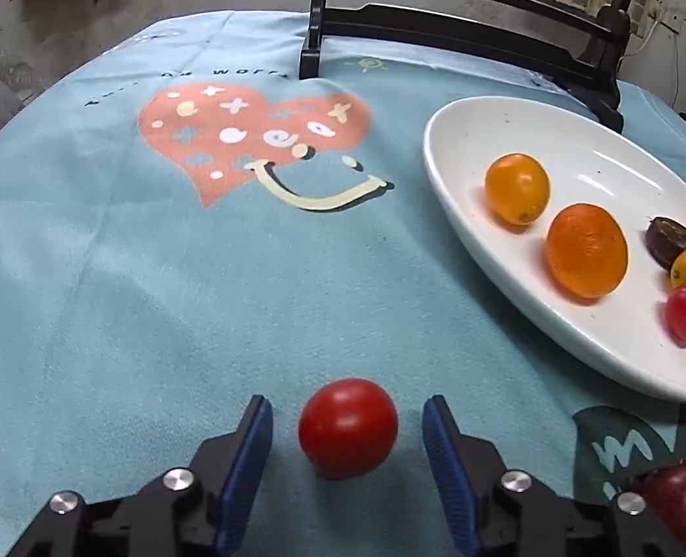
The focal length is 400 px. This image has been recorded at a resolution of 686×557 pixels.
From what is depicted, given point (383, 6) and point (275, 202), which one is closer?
point (275, 202)

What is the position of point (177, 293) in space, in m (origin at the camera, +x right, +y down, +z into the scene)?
(-0.067, 0.005, 0.153)

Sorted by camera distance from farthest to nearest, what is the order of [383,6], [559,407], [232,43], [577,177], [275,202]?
[232,43]
[383,6]
[577,177]
[275,202]
[559,407]

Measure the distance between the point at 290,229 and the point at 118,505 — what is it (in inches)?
5.44

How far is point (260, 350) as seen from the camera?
14.2cm

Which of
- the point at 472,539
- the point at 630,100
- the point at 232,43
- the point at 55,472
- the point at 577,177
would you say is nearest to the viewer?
the point at 472,539

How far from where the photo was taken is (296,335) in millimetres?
148

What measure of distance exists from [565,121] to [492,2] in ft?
2.69

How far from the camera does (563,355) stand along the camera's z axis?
0.15 metres

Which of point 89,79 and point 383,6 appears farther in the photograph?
point 383,6

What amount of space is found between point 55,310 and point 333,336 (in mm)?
119

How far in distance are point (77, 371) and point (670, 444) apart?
0.834 feet

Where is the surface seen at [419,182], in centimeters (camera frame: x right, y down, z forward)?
(4.3, -5.5, 22.1)

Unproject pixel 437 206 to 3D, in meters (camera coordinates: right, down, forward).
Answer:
(0.050, -0.039, 0.208)

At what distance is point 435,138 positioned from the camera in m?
0.20

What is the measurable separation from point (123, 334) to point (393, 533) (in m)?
0.12

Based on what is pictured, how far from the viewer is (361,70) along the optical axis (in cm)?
34.0

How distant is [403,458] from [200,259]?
0.12 meters

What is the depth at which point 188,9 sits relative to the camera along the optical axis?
0.81 metres

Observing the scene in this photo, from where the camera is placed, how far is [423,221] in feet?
0.65

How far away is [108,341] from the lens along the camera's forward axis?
13.4cm

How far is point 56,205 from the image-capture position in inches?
6.90
